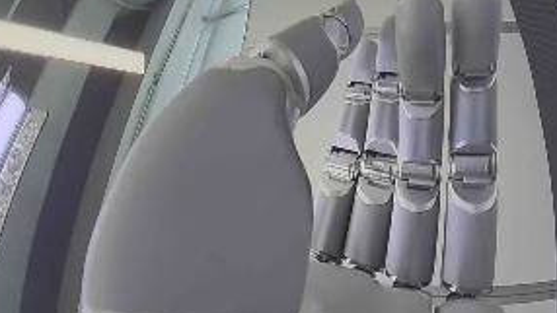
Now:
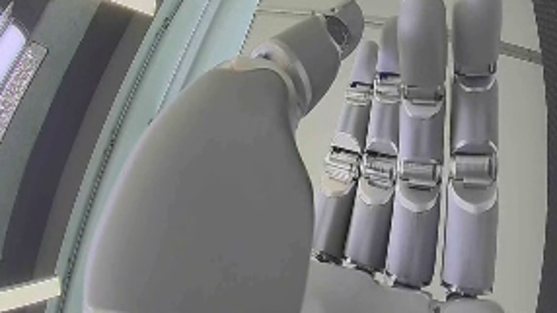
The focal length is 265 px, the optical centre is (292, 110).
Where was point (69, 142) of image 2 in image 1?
[73, 212]
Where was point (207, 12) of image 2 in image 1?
[194, 62]
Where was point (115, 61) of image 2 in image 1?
[111, 124]
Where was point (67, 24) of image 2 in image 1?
[59, 95]
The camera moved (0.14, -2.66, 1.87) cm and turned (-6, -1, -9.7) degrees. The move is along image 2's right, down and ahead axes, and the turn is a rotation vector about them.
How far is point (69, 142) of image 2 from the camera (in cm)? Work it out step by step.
Same point in image 1: (73, 212)
Lens distortion: too large to triangulate
Estimated depth ≈ 136.0 cm
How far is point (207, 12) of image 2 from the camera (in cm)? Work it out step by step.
Same point in image 1: (194, 62)
Lens distortion: too large to triangulate
Estimated depth ≈ 195.1 cm
